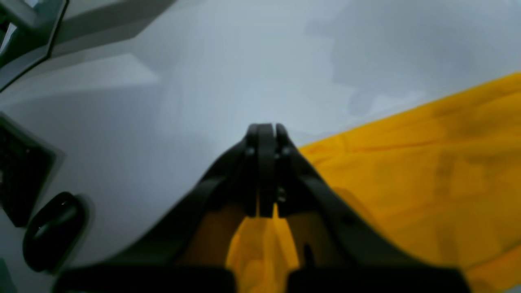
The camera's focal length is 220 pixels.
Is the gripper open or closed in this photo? The gripper appears to be closed.
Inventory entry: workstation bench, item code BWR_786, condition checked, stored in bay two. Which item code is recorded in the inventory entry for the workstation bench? BWR_786
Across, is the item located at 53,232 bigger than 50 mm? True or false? True.
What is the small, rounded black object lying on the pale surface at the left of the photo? A computer mouse
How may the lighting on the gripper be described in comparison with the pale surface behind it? Dark, nearly in silhouette
